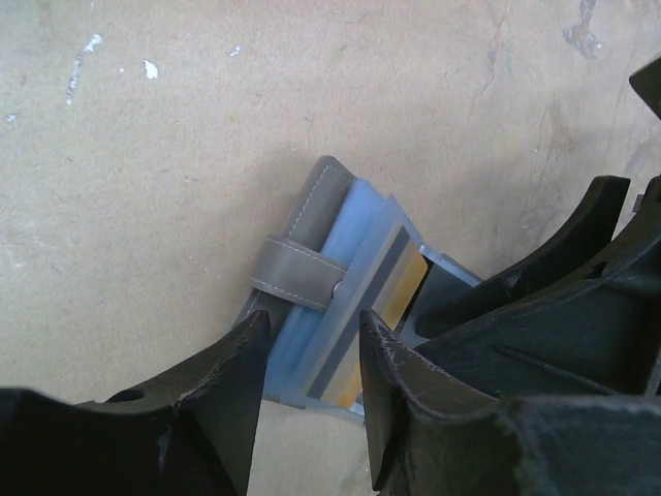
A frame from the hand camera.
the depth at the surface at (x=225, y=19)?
Somewhere near 17.5 cm.

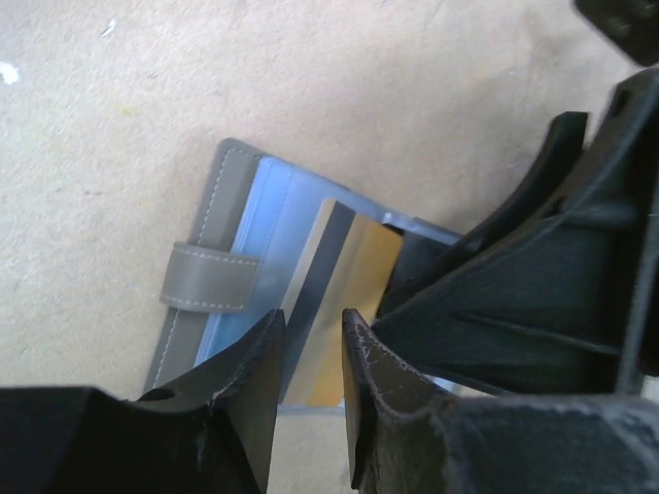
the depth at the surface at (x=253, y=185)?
Somewhere near 15.7 cm.

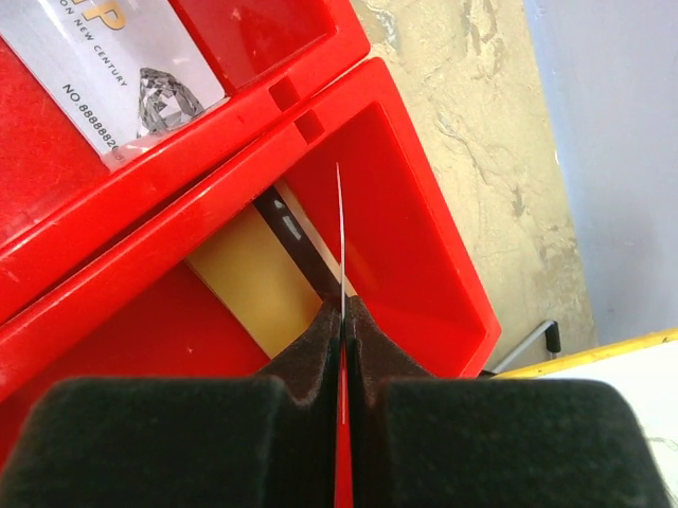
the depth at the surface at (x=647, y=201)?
Somewhere near 32.2 cm.

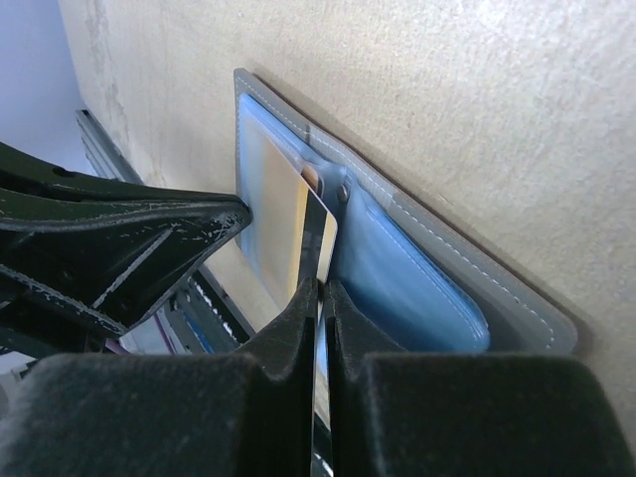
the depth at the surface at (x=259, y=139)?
Somewhere near 16.7 cm.

